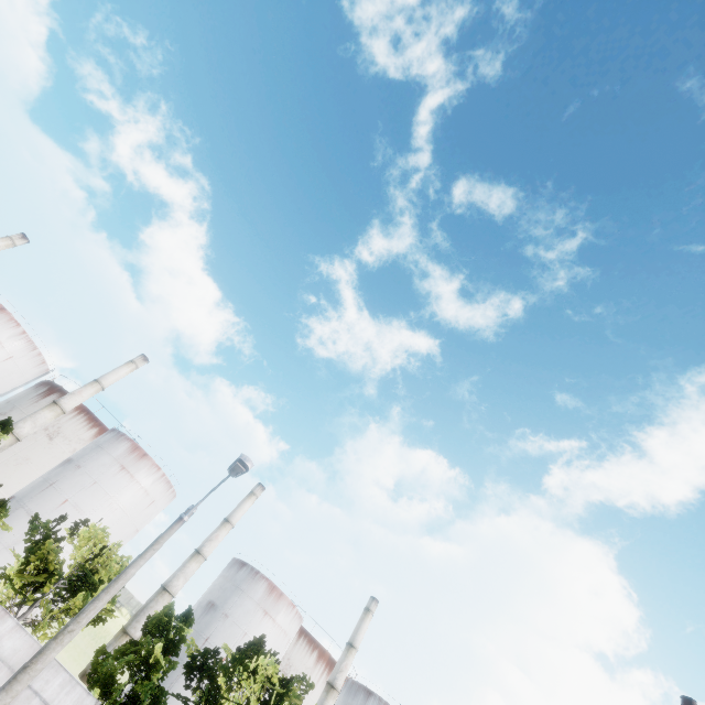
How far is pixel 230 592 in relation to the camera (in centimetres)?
4466

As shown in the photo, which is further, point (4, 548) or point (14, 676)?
point (4, 548)

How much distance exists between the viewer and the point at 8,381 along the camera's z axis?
146ft

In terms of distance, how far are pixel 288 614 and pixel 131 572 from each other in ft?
149

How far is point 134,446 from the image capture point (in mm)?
44531

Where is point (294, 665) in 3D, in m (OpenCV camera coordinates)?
(-12.00, 65.01, 73.12)

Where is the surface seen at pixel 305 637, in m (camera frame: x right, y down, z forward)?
(-10.17, 61.85, 76.56)

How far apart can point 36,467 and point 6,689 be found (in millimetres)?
80726

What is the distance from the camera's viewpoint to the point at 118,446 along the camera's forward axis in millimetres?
44062

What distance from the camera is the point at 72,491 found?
39.5 m

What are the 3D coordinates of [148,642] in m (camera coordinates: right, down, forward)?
(-11.26, 15.99, 19.42)

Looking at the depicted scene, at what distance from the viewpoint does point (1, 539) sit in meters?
35.2

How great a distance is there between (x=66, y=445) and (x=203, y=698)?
6765 centimetres

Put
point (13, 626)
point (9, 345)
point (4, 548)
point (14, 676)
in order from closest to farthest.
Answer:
point (14, 676), point (13, 626), point (4, 548), point (9, 345)

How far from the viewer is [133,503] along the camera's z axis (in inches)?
1676

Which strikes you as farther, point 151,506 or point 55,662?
point 151,506

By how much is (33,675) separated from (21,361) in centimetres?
5141

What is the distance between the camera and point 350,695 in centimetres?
4938

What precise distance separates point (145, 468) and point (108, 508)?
5377 millimetres

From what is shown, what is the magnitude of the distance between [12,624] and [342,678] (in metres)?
45.8

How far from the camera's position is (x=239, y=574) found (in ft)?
152

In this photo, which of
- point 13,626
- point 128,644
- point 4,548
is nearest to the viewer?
point 13,626

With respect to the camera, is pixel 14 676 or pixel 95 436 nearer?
pixel 14 676
